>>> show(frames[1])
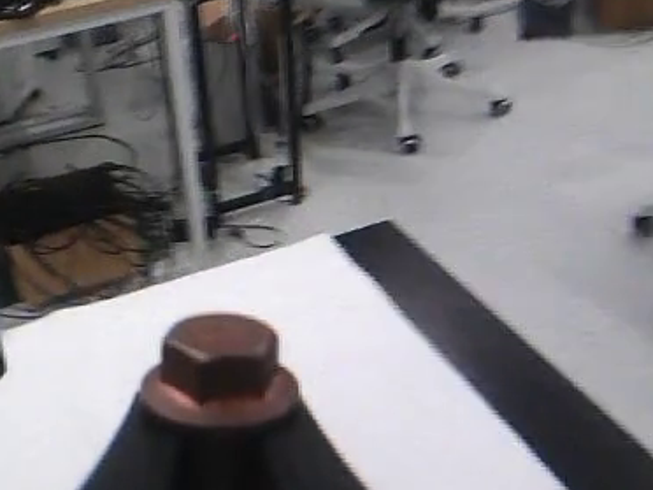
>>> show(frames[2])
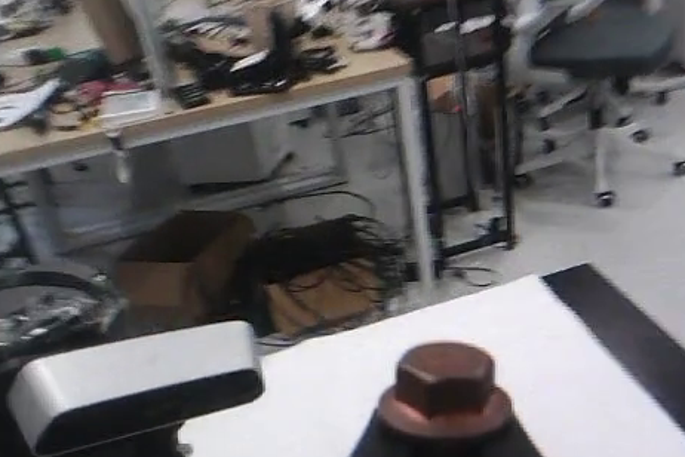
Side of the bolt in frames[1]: left.
